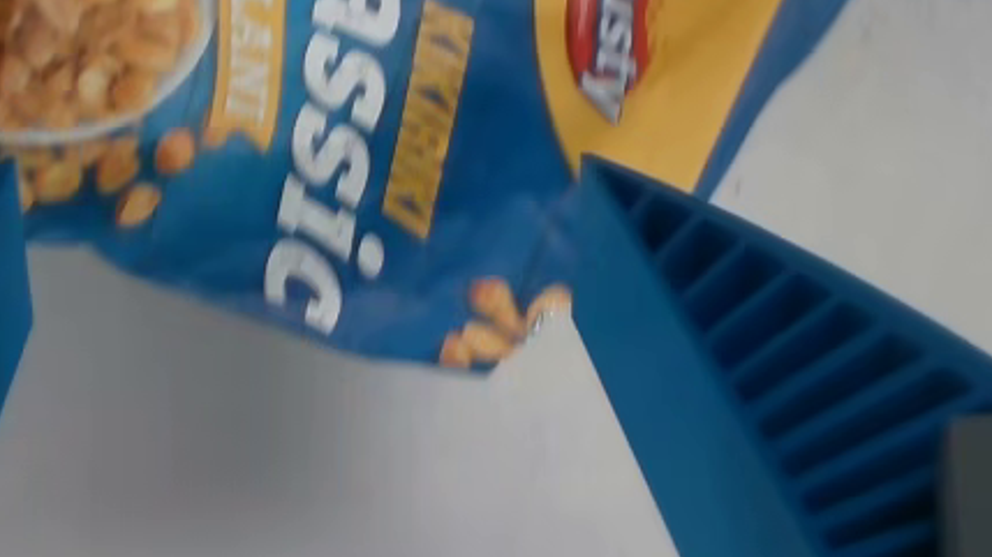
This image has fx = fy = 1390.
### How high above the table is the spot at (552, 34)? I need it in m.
0.025

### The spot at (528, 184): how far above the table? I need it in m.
0.029

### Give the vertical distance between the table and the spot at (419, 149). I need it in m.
0.021

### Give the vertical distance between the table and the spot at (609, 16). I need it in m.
0.027

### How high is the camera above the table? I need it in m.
0.317

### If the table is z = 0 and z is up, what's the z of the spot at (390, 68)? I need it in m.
0.017

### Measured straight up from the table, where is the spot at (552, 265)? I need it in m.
0.033

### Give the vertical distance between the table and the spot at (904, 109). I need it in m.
0.000

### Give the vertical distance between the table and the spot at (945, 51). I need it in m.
0.000

